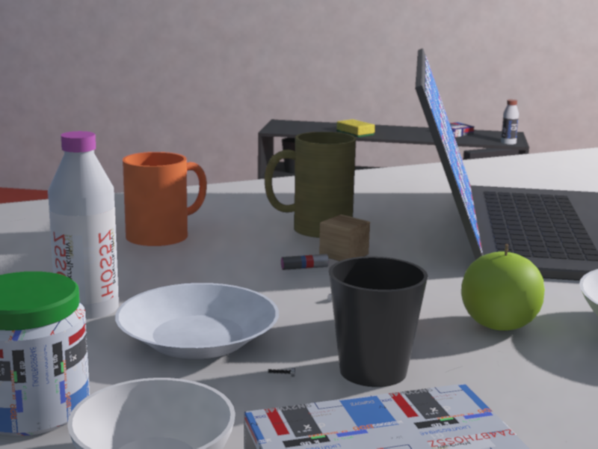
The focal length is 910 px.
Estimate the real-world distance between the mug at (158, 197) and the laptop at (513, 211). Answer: about 0.45 meters
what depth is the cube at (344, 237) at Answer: about 0.99 meters
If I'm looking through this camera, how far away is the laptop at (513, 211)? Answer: about 1.15 meters
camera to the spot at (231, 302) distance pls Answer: about 0.84 meters
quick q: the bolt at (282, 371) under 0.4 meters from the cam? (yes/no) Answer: no
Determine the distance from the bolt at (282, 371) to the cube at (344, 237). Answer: about 0.28 meters
